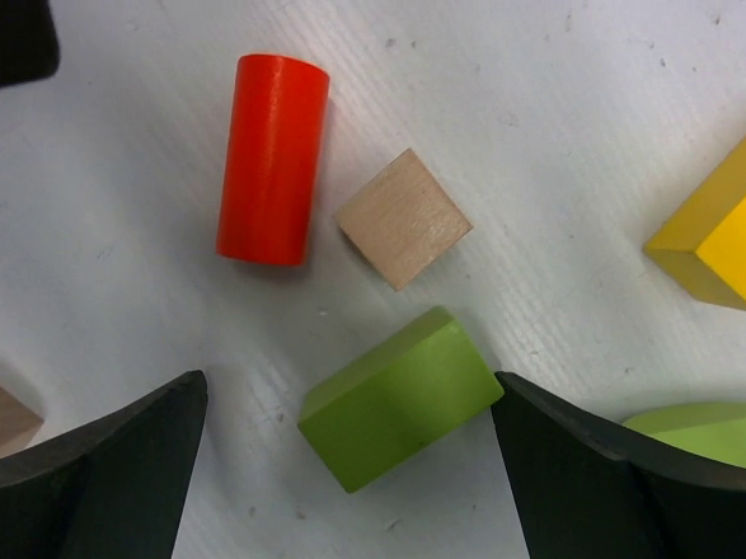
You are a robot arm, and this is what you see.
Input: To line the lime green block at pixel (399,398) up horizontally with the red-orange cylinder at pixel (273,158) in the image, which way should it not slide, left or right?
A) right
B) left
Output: A
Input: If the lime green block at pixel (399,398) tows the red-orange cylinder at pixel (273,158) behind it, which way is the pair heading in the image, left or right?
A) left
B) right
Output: B
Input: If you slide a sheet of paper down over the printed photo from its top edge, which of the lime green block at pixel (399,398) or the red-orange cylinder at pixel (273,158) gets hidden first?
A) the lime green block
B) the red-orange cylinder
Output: B
